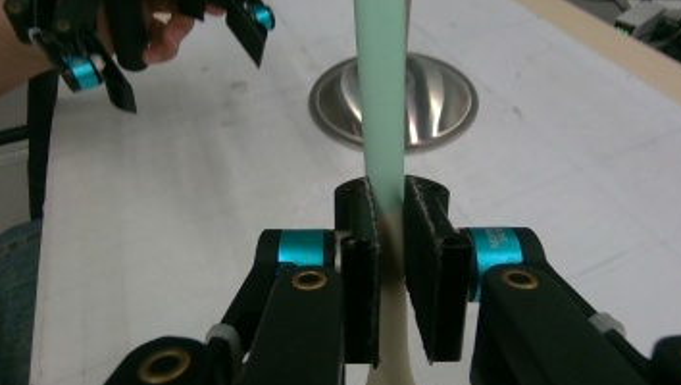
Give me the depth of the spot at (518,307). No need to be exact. 6 centimeters
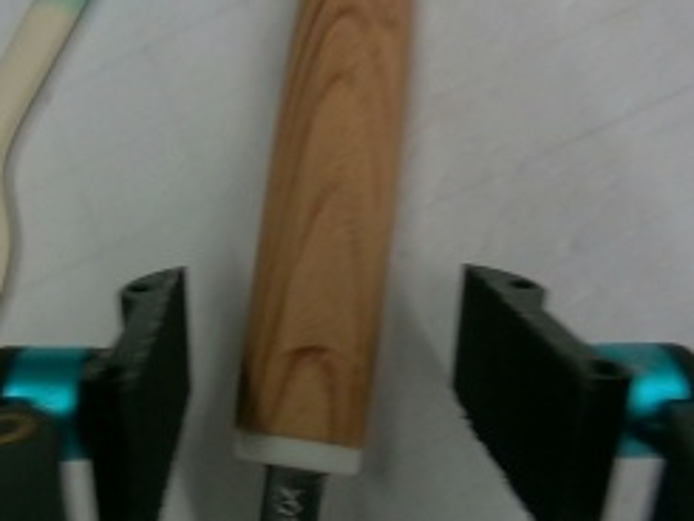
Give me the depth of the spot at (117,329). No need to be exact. 12 centimeters
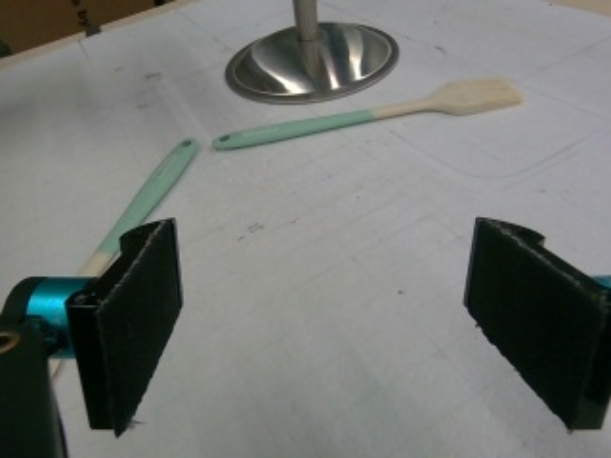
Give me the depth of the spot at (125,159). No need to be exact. 29 centimeters
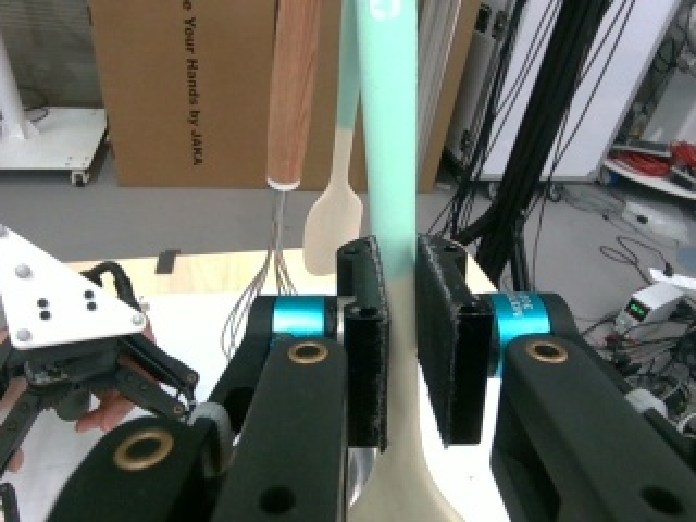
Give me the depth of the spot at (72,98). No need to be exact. 250 centimeters
